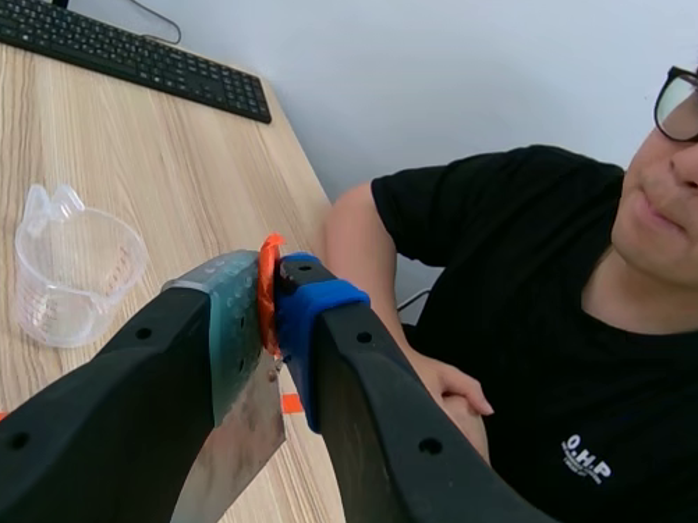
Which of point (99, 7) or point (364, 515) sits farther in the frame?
point (99, 7)

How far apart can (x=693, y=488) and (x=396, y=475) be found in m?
0.556

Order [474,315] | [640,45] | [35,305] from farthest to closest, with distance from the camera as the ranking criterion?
[640,45] > [474,315] > [35,305]

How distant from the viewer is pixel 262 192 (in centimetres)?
73.9

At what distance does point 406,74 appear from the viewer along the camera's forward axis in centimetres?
91.5

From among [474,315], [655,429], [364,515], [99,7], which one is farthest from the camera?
[99,7]

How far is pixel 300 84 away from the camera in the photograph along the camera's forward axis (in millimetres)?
971

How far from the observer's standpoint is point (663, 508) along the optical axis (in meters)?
0.512

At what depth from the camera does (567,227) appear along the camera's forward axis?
23.92 inches

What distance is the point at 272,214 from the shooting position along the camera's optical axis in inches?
28.28

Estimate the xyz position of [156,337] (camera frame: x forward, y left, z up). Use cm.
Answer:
(8.6, 3.1, -1.2)

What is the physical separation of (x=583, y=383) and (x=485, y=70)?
0.535m

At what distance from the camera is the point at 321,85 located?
3.155 feet

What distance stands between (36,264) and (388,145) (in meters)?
0.672

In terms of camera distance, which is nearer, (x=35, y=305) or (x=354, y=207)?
(x=35, y=305)

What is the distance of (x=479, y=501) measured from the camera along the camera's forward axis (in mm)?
59

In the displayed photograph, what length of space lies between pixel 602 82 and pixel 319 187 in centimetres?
46.1

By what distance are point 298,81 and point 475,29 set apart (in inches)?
12.23

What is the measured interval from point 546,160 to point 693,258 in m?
0.232

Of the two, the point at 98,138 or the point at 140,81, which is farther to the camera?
the point at 140,81

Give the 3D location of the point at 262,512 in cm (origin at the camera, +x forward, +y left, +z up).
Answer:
(43.3, 6.9, -20.2)

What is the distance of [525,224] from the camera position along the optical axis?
0.628 m

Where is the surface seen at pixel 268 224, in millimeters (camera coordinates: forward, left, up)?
(698, 104, 47)
